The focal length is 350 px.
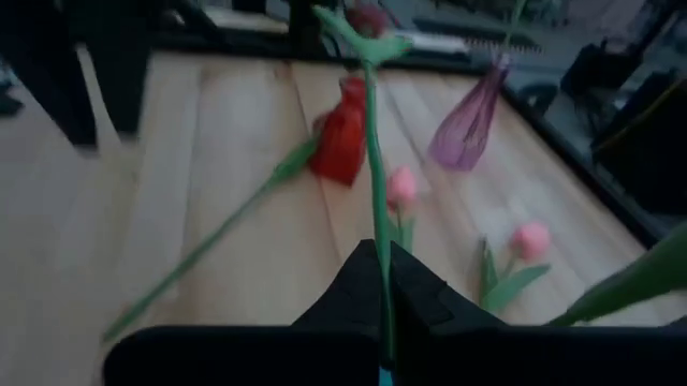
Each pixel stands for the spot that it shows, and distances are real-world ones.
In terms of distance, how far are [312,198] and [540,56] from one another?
12.227ft

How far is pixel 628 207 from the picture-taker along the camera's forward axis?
453mm

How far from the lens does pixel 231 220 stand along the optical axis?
330 millimetres

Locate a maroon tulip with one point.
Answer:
(368, 19)

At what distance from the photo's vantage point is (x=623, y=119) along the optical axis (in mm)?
2007

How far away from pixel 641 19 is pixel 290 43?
190.46 inches

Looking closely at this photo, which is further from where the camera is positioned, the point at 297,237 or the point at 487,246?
the point at 487,246

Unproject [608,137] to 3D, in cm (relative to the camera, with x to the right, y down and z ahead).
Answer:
(157.0, -34.4, 207.5)

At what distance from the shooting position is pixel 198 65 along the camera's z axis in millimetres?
505

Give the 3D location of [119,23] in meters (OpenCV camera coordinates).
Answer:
(-0.105, -0.079, 0.159)

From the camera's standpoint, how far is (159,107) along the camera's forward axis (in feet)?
1.382

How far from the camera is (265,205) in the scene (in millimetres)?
351

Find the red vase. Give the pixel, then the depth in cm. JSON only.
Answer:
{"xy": [342, 139], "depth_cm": 36.3}

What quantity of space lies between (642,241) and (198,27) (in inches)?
26.33

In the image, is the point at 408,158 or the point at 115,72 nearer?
the point at 115,72

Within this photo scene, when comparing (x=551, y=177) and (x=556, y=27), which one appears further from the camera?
(x=556, y=27)

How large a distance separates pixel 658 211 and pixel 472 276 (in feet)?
7.668

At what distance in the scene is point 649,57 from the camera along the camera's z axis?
9.416ft

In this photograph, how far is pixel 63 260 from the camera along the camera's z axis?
0.887 feet
